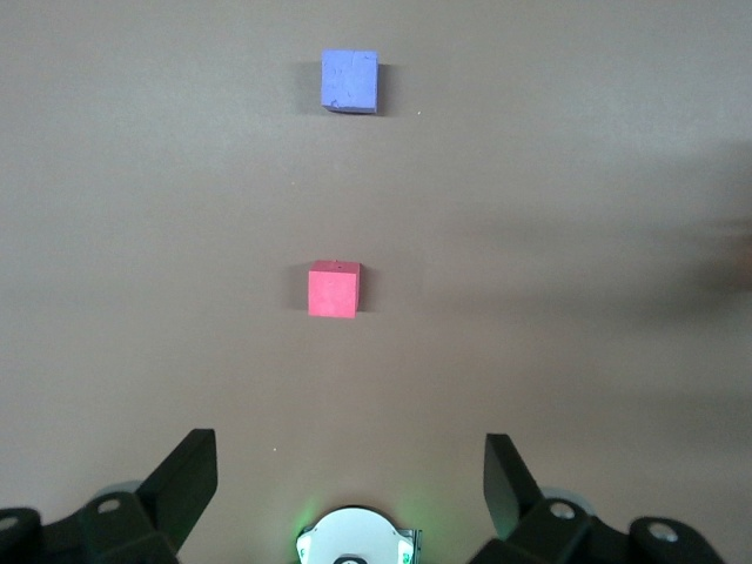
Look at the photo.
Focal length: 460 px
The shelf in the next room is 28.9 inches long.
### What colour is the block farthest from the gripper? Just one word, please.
Blue

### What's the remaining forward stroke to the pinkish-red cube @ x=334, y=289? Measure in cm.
41.2

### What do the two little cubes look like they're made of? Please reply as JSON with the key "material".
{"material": "painted wood"}

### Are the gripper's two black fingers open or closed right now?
Open, spread apart

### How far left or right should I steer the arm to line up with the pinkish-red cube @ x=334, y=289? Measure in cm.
left 4.7

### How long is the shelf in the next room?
The shelf in the next room is 28.9 inches long.

